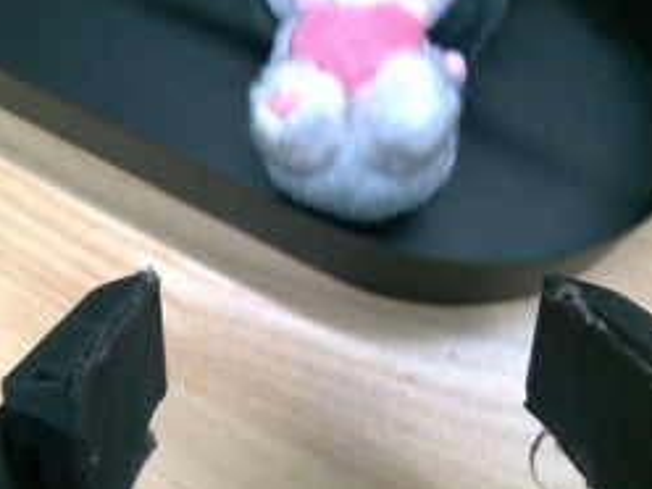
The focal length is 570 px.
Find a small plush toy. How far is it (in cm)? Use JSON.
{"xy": [353, 95], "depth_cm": 13.8}
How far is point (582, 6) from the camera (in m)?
0.204
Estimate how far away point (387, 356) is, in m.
0.159
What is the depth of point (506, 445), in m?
0.150
